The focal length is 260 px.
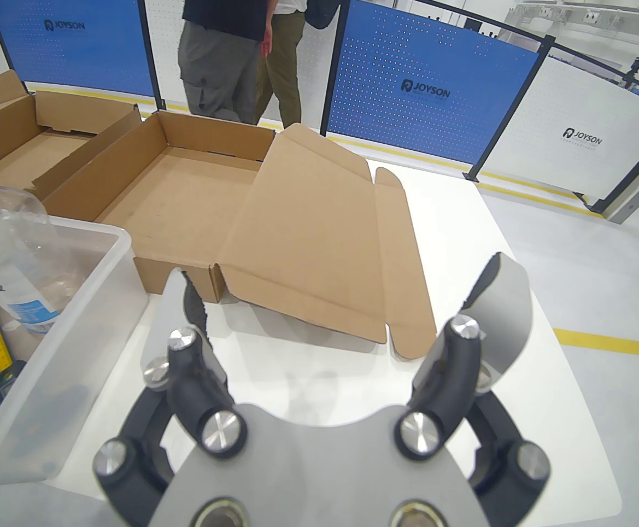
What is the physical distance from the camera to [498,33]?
1.735 m

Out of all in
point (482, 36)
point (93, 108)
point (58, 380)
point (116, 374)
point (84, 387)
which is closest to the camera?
point (58, 380)

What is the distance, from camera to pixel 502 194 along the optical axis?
7.397 feet

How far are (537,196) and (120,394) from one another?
3177 mm

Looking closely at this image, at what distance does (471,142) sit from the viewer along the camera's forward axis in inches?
88.03

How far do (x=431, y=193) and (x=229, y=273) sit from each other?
45.2cm

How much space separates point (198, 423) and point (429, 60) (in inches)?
99.01

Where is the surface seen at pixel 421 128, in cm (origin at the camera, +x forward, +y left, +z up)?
(220.7, -88.8, 117.9)

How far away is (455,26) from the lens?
5.490 feet

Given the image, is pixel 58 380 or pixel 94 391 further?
pixel 94 391

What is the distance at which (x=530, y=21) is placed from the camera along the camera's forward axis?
2186 millimetres

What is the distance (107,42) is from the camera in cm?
194.2

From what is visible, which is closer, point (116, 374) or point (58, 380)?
point (58, 380)

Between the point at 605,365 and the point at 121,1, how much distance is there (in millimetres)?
3927

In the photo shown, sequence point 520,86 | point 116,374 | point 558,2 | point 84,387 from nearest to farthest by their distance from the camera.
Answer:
1. point 84,387
2. point 116,374
3. point 520,86
4. point 558,2

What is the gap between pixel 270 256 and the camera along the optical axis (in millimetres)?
290

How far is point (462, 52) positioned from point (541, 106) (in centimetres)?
82.2

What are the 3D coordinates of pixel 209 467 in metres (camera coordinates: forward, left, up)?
(0.054, 0.023, -0.043)

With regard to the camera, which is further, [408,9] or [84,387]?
[408,9]

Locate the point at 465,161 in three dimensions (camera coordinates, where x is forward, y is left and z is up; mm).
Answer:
(2368, -1375, 954)

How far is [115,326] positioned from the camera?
233mm

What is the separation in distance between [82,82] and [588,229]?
4.721 meters

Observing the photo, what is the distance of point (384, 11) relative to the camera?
1673 millimetres
